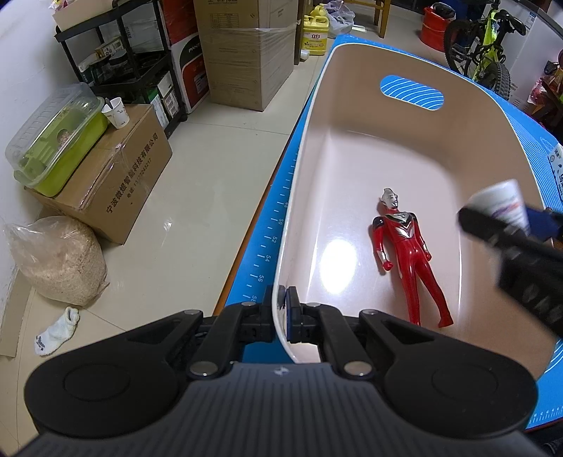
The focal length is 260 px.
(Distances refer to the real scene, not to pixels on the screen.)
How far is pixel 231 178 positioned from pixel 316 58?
0.926 m

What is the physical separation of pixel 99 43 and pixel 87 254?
78.3 centimetres

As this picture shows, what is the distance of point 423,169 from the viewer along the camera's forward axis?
11.46 inches

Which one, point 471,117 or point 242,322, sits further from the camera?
point 471,117

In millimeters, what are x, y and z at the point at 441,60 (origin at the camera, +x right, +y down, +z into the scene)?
(1158, -1245, 1349)

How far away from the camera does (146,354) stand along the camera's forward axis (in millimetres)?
60

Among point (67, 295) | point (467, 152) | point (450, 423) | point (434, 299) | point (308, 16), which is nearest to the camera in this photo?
point (450, 423)

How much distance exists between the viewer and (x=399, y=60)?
22.2cm

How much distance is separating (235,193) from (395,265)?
0.657 metres

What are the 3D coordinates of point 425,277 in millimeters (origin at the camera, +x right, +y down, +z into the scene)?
(132, 42, 213)

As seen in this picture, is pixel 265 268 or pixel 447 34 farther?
pixel 447 34

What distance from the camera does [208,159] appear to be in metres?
0.879

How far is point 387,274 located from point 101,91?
951mm

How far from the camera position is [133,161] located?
0.670m

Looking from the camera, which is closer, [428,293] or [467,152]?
[428,293]

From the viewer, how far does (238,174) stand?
85.3 cm

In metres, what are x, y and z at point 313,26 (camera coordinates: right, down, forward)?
(0.164, -1.062, 1.048)

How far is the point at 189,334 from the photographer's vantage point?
0.248 feet

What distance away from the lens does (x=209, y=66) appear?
0.839m

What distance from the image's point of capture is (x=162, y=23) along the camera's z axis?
1.899 feet

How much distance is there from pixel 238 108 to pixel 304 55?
53.1 centimetres

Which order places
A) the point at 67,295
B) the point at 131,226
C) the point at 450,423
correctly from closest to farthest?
the point at 450,423
the point at 67,295
the point at 131,226

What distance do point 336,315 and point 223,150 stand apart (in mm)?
898
